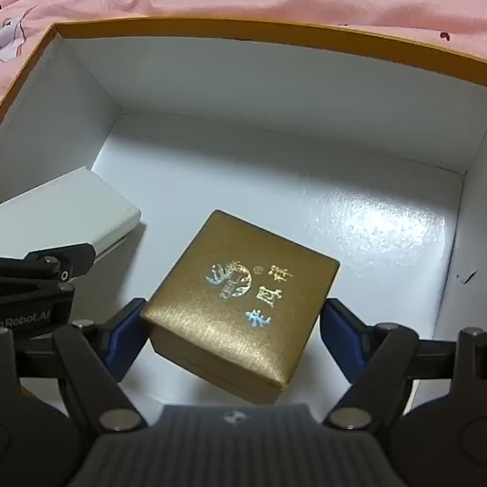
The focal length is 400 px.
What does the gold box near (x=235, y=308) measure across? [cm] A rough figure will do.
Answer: Just about 5 centimeters.
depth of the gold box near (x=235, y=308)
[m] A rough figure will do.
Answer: Maybe 0.13 meters.
